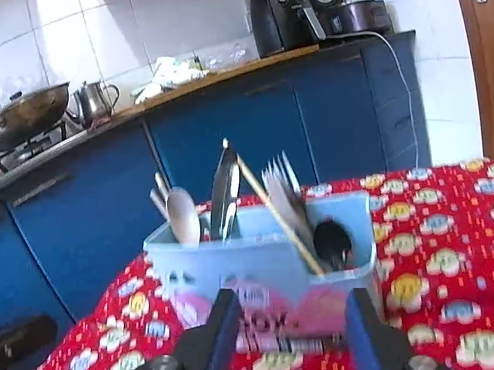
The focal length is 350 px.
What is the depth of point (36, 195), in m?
0.62
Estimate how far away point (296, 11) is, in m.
1.19
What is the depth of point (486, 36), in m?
1.14
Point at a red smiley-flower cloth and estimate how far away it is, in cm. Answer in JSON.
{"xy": [485, 288], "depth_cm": 27.4}
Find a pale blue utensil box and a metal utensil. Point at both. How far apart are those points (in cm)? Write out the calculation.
Pale blue utensil box: pixel (294, 308), depth ~ 26.1 cm
Metal utensil: pixel (182, 210), depth ~ 32.0 cm
Difference across the image ~ 12.8 cm
Depth difference = 32.0 - 26.1 = 5.9 cm
Total distance = sqrt(difference across the image**2 + depth difference**2) = sqrt(12.8**2 + 5.9**2) = 14.1 cm
